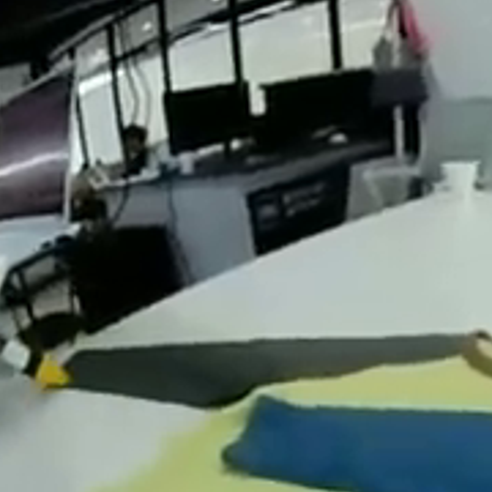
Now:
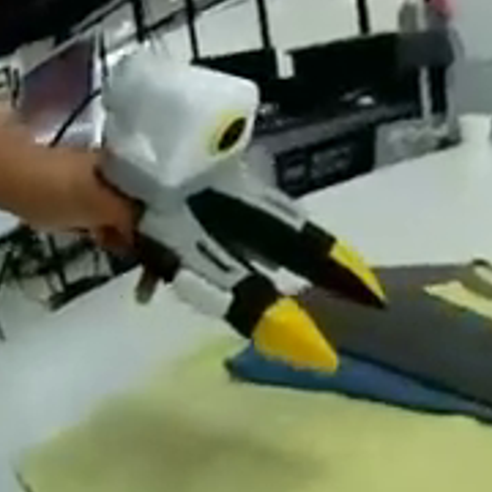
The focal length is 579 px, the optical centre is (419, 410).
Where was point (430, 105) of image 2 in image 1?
[403, 143]
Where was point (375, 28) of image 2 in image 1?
[349, 63]
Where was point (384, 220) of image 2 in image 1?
[376, 281]
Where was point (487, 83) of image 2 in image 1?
[463, 122]
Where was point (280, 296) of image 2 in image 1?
moved
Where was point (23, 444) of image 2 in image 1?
out of view
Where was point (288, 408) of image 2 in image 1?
out of view
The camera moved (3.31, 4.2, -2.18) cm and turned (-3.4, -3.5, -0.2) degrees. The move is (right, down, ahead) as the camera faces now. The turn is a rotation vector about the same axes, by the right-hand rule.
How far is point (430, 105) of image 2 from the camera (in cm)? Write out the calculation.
Same point in image 1: (403, 143)
Lens distortion: too large to triangulate
Estimated depth: about 260.2 cm
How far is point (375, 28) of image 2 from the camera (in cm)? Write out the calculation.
Same point in image 1: (349, 63)
Lens distortion: too large to triangulate
Estimated depth: about 332.5 cm
